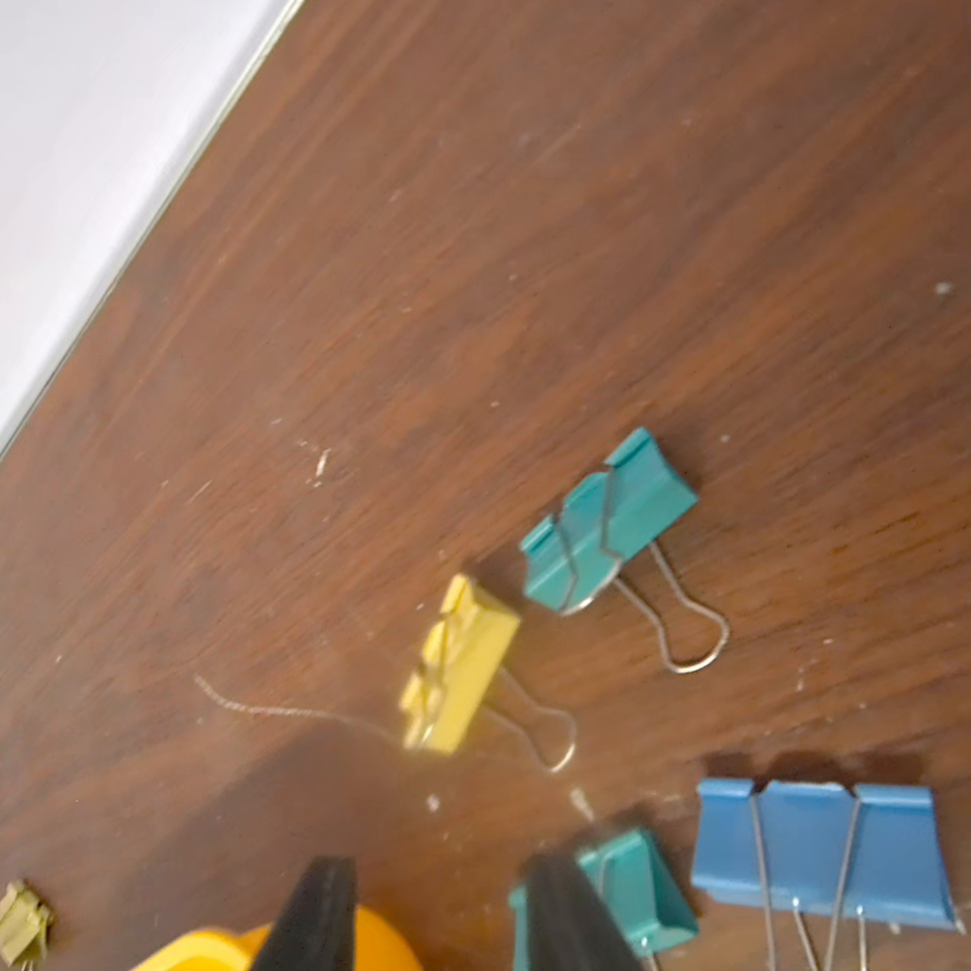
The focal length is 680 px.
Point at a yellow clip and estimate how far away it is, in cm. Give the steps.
Location: (470, 640)
Edges: (420, 749), (488, 594)
Size in the image = sqrt((488 - 420)^2 + (749 - 594)^2) = 169 px
True size: about 5.3 cm
Distance = focal length * true size / size in the image = 680 * 5.3 / 169 = 21.3 cm
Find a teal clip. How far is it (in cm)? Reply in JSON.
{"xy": [624, 866], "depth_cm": 18.6}
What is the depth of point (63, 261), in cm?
41.0
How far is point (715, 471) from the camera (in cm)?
18.7
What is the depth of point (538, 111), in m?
0.235
